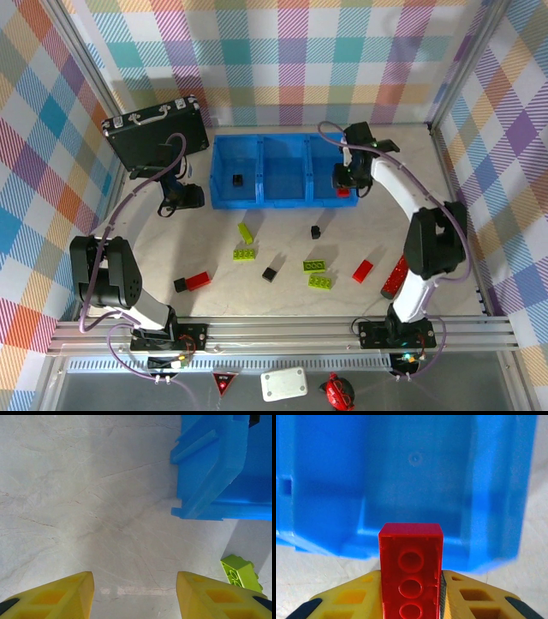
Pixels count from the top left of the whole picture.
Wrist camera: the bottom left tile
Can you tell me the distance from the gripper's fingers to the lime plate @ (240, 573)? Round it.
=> About 6in from the lime plate @ (240, 573).
